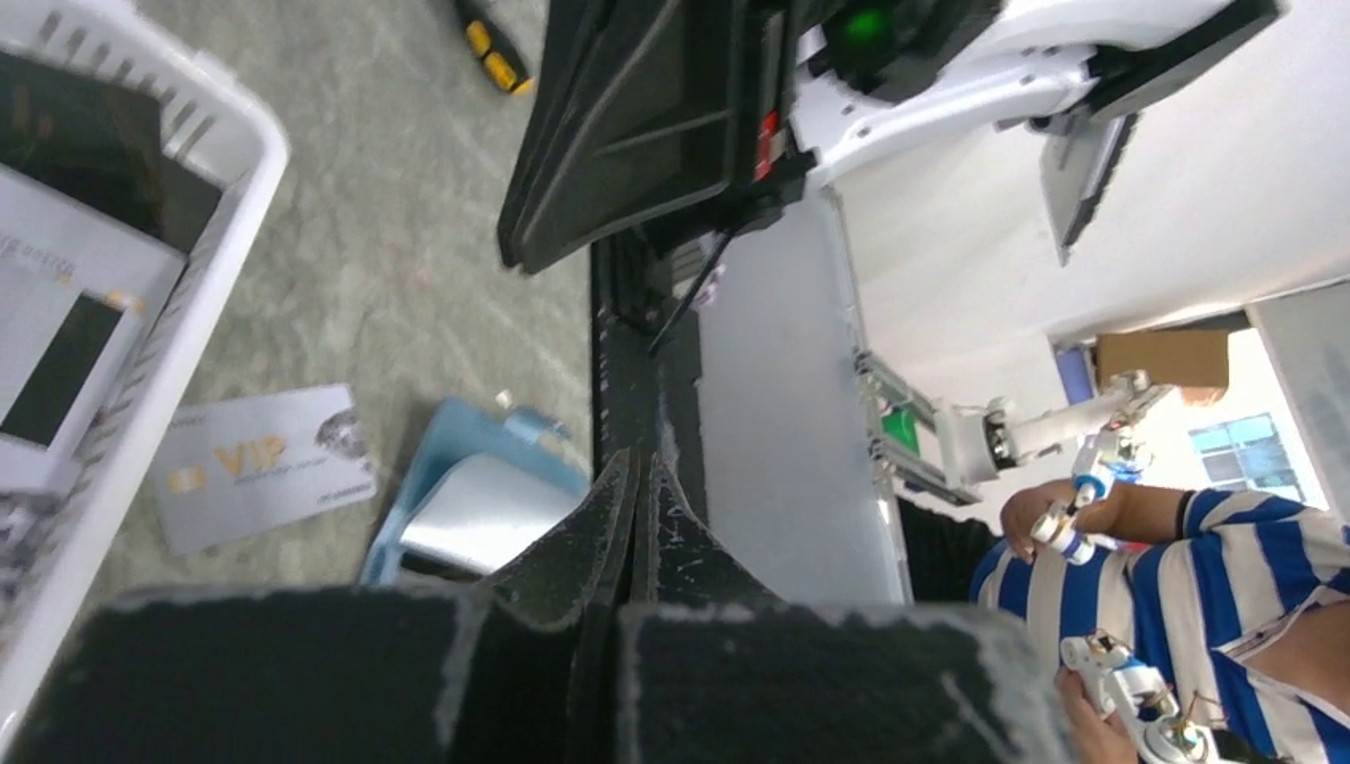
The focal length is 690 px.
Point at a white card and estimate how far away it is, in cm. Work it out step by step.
Position in the image: (260, 465)
Endpoints: (155, 489), (358, 430)
Size in the image = √((358 - 155)² + (489 - 430)²) = 211 px
Physical size ≈ 8.2 cm
Distance = focal length × physical size / size in the image = 690 × 8.2 / 211 = 26.8 cm
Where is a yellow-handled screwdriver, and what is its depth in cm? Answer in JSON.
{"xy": [489, 43], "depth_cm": 44.7}
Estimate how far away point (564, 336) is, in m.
0.456
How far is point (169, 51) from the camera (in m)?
0.254
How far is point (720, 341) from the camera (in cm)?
63.2
